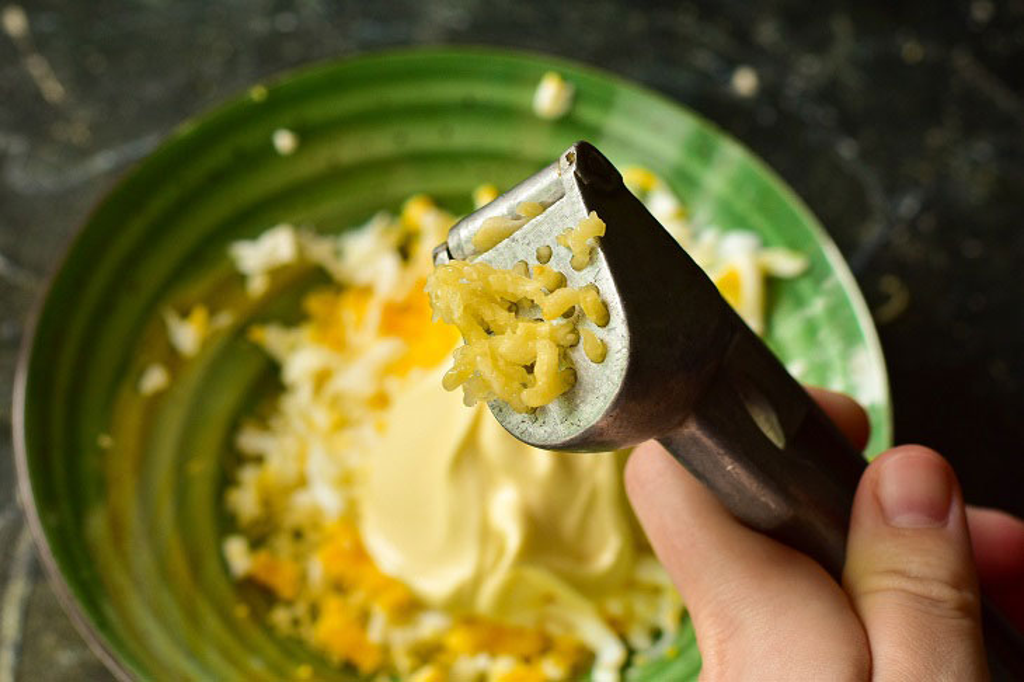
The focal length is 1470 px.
Checking the yellow grated strands at pixel (x=509, y=334) against the mayonnaise dollop, the one with less depth is the yellow grated strands.
The breadth of the yellow grated strands at pixel (x=509, y=334) is about 3cm.
